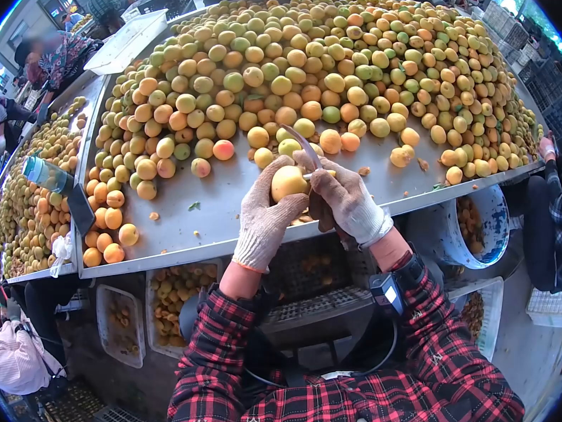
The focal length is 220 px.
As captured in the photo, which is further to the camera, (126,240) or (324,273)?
(324,273)

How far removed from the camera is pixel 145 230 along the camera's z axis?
1.519 feet

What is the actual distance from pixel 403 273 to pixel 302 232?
18.9 cm

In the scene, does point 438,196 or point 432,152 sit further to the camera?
point 432,152

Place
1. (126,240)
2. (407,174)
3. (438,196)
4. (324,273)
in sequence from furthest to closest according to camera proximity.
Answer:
(324,273), (407,174), (126,240), (438,196)

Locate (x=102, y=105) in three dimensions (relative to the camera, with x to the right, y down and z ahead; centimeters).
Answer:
(-66.8, -40.5, 54.3)

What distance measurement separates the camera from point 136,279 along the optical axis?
80.5 centimetres

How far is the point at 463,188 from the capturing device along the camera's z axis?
1.235 ft

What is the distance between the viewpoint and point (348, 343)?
68.1 cm

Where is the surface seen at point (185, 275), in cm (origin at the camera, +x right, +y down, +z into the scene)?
(-36.8, 24.6, 76.3)

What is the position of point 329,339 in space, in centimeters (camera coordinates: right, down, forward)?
(18.6, 48.5, 71.2)

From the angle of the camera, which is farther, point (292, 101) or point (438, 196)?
point (292, 101)

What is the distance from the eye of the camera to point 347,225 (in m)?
0.261

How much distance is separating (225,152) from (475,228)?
877 millimetres

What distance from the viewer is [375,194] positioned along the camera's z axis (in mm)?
450

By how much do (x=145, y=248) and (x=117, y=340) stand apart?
2.887 ft

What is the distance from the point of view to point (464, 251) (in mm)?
447

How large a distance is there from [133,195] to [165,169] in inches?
5.72

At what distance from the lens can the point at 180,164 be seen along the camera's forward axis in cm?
49.4

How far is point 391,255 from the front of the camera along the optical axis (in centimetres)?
25.9

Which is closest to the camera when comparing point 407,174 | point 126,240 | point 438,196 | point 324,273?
point 438,196

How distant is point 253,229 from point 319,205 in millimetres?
95

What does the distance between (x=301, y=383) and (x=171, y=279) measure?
64.6 centimetres
